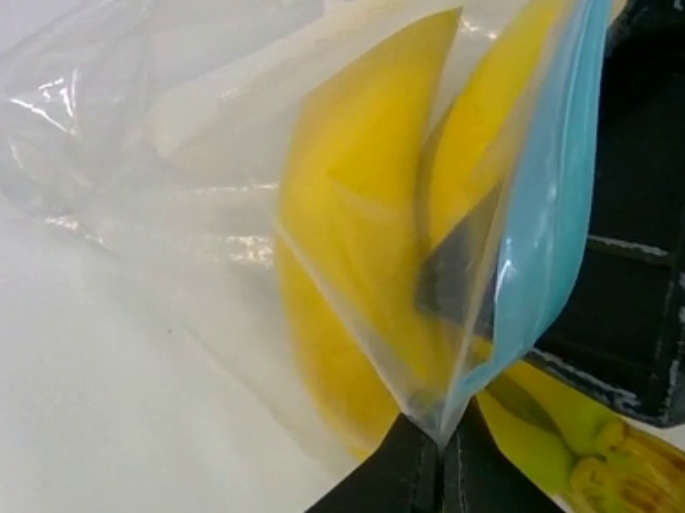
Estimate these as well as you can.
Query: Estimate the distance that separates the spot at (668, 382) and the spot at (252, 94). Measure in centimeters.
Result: About 22.5 cm, straight-line.
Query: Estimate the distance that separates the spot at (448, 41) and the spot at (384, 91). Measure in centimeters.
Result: About 2.2 cm, straight-line.
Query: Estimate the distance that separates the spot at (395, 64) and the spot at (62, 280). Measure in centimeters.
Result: About 16.8 cm, straight-line.
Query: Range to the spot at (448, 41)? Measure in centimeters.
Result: It's about 17.7 cm away.
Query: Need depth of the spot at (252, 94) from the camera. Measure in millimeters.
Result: Its depth is about 286 mm.
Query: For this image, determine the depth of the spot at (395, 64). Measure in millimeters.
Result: Somewhere near 176 mm.
